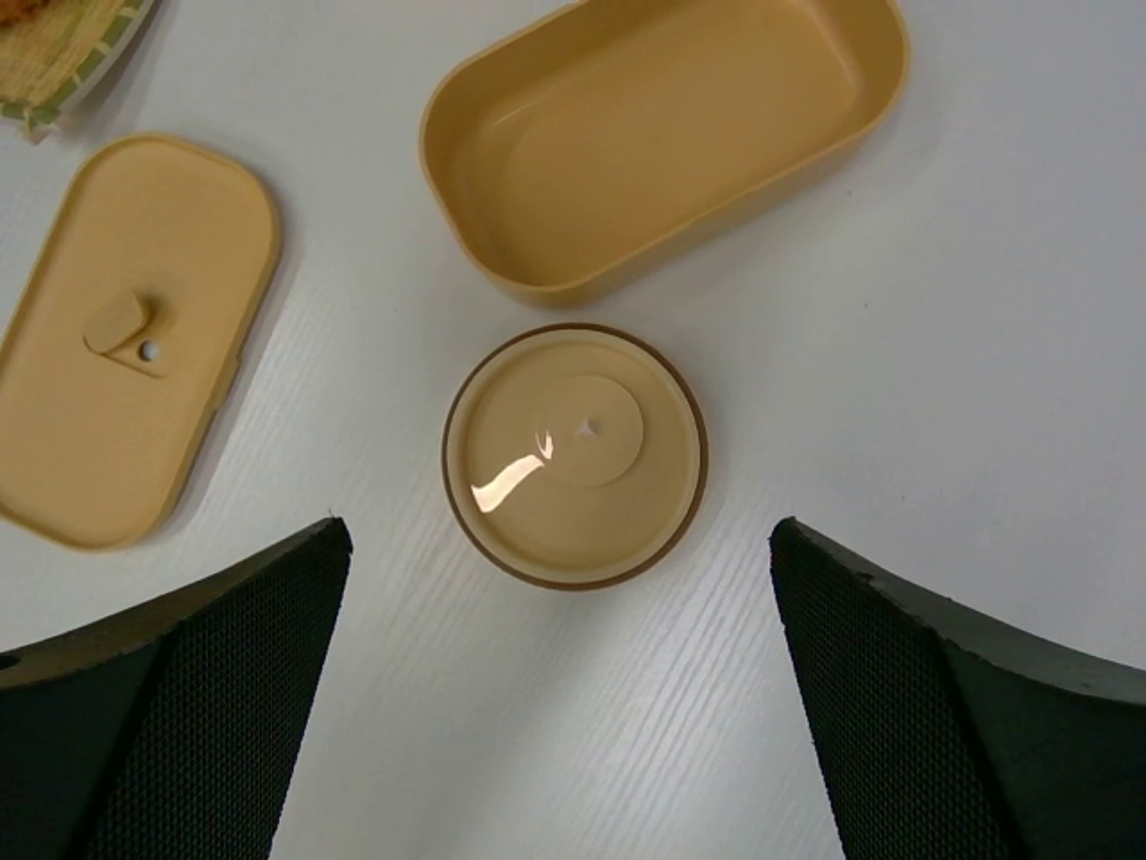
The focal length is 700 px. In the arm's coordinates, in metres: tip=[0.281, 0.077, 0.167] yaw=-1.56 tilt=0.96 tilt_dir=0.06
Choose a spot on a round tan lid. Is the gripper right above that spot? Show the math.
Round tan lid: at (575, 454)
Going straight down, the gripper lands at: (581, 514)
Error right in the picture ≈ -0.003 m
Error up in the picture ≈ 0.025 m
Picture right, in the arm's axes = (cos(yaw), sin(yaw)) = (cos(-1.56), sin(-1.56)) = (0.011, -1.000)
Picture up, in the arm's axes = (-sin(yaw), cos(yaw)) = (1.000, 0.011)
Move = error right × picture right + error up × picture up = -0.003 × (0.011, -1.000) + 0.025 × (1.000, 0.011) = (0.025, 0.003) m
New position = tip + move = (0.281, 0.077) + (0.025, 0.003) = (0.306, 0.080) m
Length of the move = √(0.025² + 0.003²) = 0.025 m
Lined up (within 0.02 m)? 0.025 ≥ 0.02, so no
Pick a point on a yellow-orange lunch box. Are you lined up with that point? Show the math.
Yellow-orange lunch box: at (661, 135)
Going straight down, the gripper lands at: (581, 514)
Error right in the picture ≈ 0.034 m
Error up in the picture ≈ 0.166 m
Picture right, in the arm's axes = (cos(yaw), sin(yaw)) = (cos(-1.56), sin(-1.56)) = (0.011, -1.000)
Picture up, in the arm's axes = (-sin(yaw), cos(yaw)) = (1.000, 0.011)
Move = error right × picture right + error up × picture up = 0.034 × (0.011, -1.000) + 0.166 × (1.000, 0.011) = (0.166, -0.032) m
New position = tip + move = (0.281, 0.077) + (0.166, -0.032) = (0.447, 0.045) m
Length of the move = √(0.166² + (-0.032)²) = 0.169 m
Lined up (within 0.02 m)? 0.169 ≥ 0.02, so no
